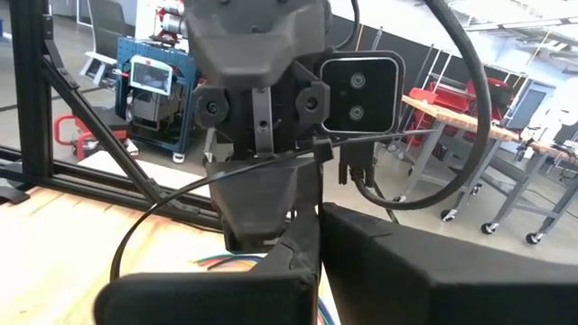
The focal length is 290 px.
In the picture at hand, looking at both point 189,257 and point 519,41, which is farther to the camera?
point 519,41

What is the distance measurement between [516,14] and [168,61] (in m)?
4.800

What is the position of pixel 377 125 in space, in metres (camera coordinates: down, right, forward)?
(-0.024, 0.052, 0.174)

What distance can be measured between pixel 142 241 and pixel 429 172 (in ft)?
9.908

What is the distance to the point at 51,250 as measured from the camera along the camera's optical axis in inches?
16.37

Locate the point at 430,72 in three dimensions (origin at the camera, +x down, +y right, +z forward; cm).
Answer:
(-132.0, 201.6, 417.3)

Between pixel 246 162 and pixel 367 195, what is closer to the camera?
pixel 246 162

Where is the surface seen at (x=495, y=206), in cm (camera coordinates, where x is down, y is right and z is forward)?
(53.0, 259.5, 365.7)

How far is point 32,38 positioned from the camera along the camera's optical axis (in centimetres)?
43.0

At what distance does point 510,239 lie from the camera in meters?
2.901

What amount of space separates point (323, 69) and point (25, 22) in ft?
1.639

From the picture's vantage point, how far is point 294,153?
6.53 inches

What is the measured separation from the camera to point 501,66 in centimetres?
435.2

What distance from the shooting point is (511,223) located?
128.82 inches

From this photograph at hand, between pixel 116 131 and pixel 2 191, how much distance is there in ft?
6.385

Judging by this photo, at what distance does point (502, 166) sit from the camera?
300.3 centimetres

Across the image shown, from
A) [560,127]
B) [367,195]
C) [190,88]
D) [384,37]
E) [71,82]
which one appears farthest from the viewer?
[384,37]

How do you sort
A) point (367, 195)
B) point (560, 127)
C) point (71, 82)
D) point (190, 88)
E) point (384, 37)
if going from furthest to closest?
point (384, 37) > point (560, 127) > point (190, 88) > point (71, 82) > point (367, 195)

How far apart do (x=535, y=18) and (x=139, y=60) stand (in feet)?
16.860

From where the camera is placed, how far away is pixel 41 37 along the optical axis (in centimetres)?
43.4

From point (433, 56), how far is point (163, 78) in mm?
3664

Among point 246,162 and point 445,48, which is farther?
point 445,48

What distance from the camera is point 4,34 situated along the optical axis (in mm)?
3312
